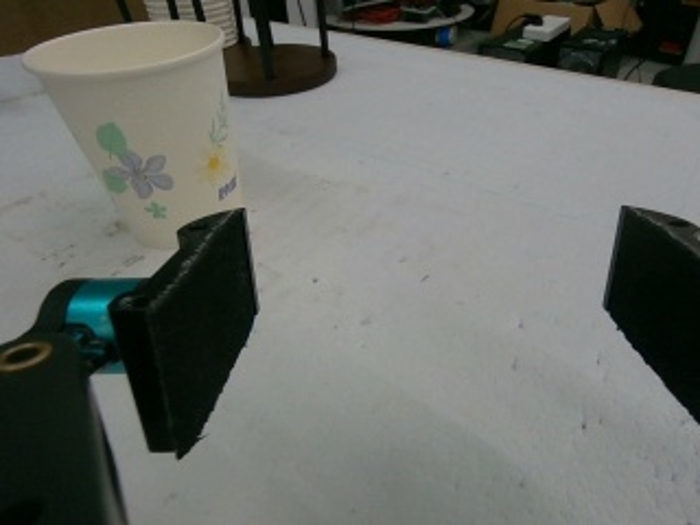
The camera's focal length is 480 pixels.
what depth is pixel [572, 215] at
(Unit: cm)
About 21.7 centimetres from the camera.
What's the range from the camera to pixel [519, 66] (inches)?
Estimated at 15.3 inches.
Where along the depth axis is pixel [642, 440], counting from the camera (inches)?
Its depth is about 5.1 inches.
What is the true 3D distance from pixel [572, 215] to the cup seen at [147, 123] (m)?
It's about 0.185 metres.
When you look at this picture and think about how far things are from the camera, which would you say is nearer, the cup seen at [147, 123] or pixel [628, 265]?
Looks like pixel [628, 265].
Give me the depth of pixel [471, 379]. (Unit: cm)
Maybe 15.1 centimetres.
